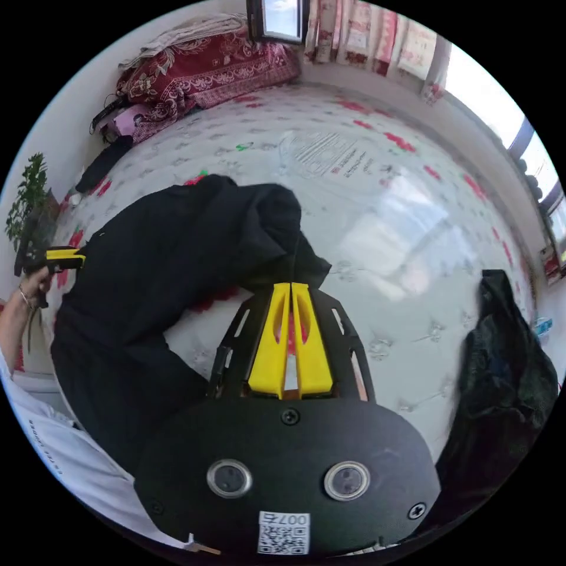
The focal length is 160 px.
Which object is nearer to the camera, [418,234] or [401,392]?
[401,392]

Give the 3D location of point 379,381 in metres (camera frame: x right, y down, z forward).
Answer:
(0.128, 0.123, 0.183)

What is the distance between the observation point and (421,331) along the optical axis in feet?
0.657

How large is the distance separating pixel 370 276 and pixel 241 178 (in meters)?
0.287

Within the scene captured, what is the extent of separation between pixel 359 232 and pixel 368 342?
0.168 m

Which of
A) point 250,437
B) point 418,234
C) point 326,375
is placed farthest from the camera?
point 418,234

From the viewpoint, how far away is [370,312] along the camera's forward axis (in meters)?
0.207

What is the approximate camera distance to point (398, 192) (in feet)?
0.905

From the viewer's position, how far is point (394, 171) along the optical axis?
0.977ft

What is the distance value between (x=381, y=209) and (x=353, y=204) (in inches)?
2.33

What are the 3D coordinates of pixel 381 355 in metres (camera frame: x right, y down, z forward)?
(0.131, 0.088, 0.192)

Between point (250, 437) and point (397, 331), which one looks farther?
point (397, 331)

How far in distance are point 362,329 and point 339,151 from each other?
1.338 ft

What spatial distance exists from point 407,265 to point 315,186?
21.4cm

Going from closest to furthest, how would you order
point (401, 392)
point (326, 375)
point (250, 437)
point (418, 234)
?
point (250, 437) → point (326, 375) → point (401, 392) → point (418, 234)

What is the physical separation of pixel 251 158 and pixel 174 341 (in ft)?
1.232

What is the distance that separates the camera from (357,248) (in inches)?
9.13

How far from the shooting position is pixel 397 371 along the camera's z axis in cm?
18.6

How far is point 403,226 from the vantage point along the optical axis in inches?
9.82

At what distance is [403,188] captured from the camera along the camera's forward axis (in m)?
0.282

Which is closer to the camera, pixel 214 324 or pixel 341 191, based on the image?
pixel 214 324

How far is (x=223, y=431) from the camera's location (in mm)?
39

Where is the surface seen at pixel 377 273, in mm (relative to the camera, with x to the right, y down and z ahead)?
(138, -25, 222)
